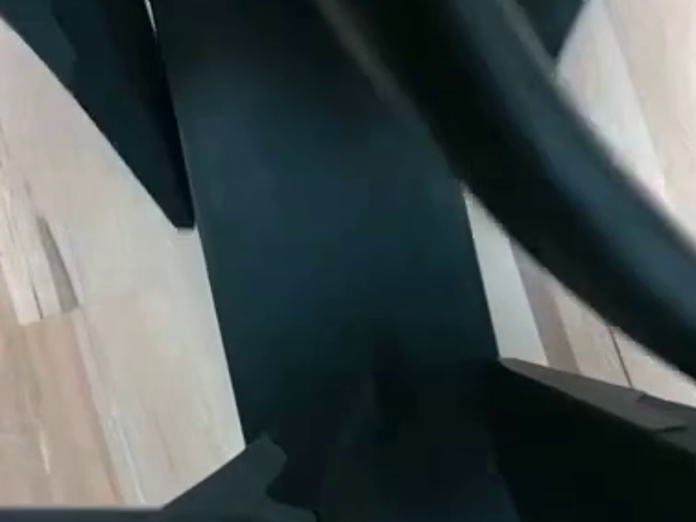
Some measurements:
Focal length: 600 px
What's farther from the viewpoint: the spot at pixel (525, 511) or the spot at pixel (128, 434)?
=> the spot at pixel (128, 434)
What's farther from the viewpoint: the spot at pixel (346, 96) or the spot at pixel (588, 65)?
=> the spot at pixel (588, 65)
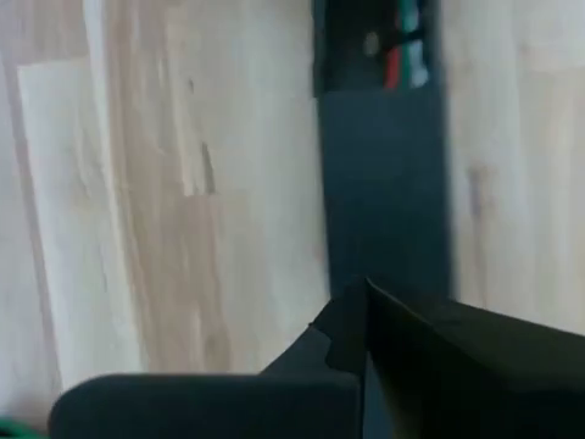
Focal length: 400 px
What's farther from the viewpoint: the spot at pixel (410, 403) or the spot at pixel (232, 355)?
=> the spot at pixel (232, 355)
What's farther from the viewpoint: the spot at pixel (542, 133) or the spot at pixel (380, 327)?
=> the spot at pixel (542, 133)
